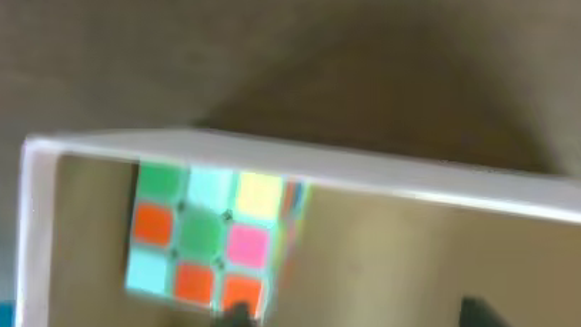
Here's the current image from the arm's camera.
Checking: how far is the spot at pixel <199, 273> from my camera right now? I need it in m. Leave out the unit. 0.180
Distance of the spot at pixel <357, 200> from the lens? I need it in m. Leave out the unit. 0.222
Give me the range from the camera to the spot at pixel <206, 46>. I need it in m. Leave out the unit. 0.233
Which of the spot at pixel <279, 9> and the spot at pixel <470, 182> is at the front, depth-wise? spot at pixel <470, 182>
